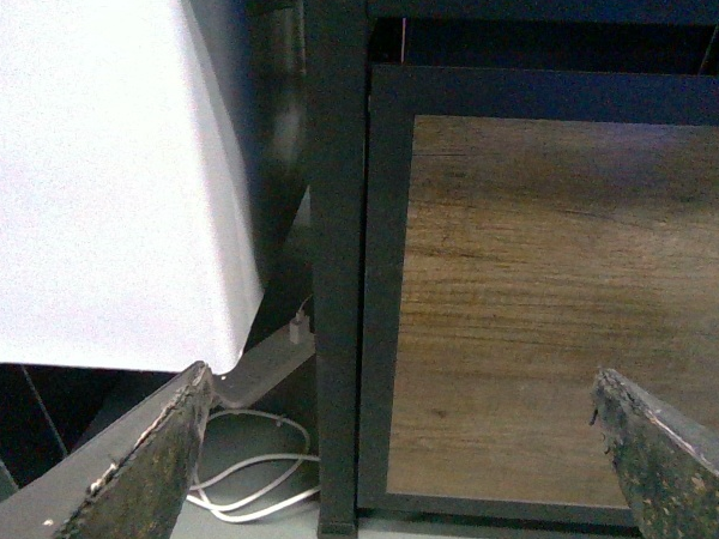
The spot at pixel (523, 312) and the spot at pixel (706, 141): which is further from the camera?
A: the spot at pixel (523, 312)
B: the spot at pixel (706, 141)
A
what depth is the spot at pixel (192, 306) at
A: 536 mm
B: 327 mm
B
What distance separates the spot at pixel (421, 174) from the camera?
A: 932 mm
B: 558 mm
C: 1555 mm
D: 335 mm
D
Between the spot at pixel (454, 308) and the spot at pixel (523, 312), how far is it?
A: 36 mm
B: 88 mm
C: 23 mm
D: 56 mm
D
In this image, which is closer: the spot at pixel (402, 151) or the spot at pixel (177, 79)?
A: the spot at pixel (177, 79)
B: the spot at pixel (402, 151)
A
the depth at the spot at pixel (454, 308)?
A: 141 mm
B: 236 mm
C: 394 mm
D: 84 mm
C
